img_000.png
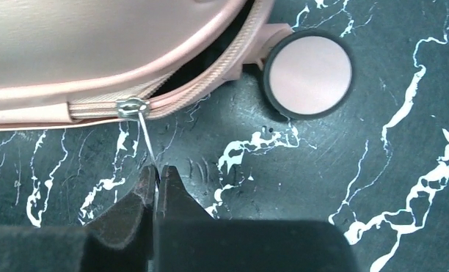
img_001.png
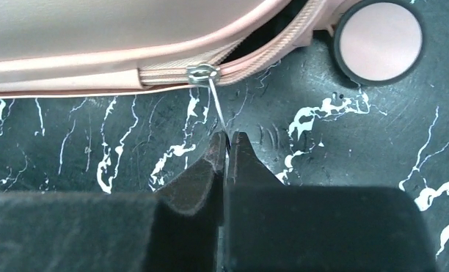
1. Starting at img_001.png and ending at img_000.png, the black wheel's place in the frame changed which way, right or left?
left
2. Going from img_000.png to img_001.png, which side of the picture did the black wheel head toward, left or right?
right
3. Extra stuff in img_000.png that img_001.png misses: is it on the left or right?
right
